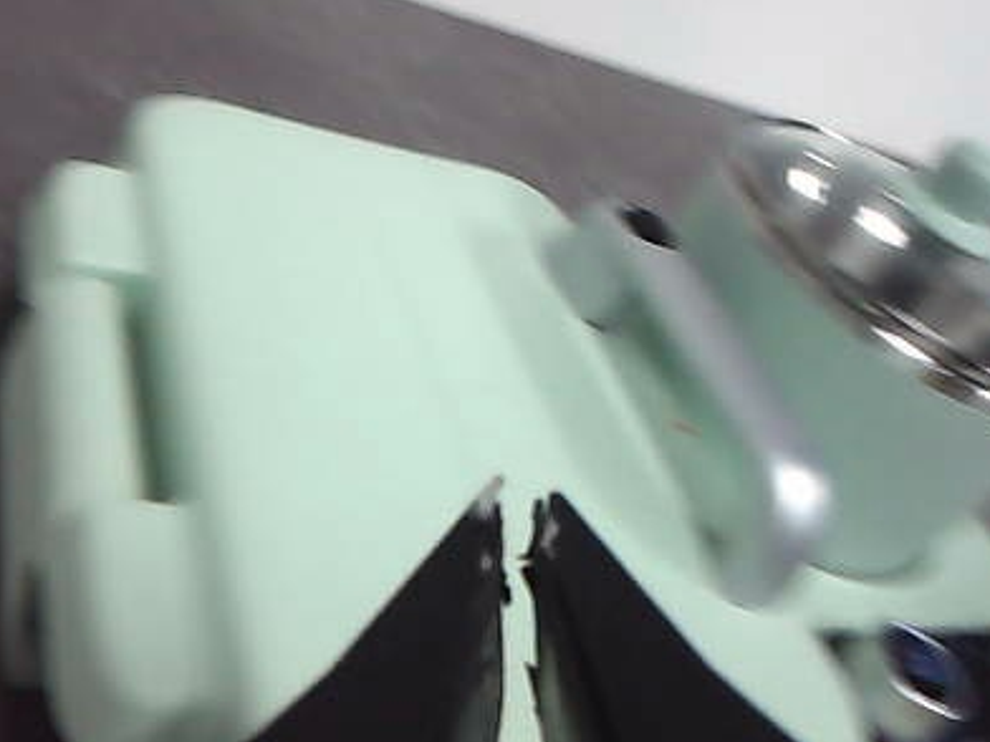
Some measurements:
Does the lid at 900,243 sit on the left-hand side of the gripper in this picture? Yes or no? No
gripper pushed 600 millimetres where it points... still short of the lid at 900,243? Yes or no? No
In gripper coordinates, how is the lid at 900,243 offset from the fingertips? 128 millimetres to the right, then 61 millimetres down, then 262 millimetres forward
